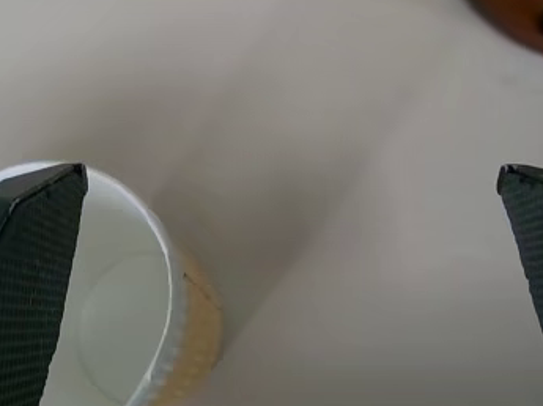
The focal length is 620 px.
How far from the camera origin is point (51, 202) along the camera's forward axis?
3.37 inches

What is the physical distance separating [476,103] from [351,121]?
0.045 meters

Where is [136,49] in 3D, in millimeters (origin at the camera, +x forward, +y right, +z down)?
(259, -58, -66)

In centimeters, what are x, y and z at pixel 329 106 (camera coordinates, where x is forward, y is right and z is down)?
(24.0, 2.2, -3.8)

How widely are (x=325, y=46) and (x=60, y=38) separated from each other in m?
0.118

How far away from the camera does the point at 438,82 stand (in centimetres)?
23.5

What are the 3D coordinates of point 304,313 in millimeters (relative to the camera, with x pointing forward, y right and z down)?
(223, 11, 38)

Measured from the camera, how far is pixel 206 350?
209mm

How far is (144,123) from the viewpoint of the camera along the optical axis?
25.0 centimetres

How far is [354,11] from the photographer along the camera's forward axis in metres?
0.247

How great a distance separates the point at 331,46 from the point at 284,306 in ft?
0.337

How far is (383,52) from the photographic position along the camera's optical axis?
241 millimetres

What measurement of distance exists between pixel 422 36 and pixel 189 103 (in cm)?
9.5

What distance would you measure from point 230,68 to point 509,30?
0.349ft

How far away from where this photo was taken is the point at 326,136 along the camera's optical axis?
9.35 inches

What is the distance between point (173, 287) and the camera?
14.1 cm

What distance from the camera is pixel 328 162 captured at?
23.5cm
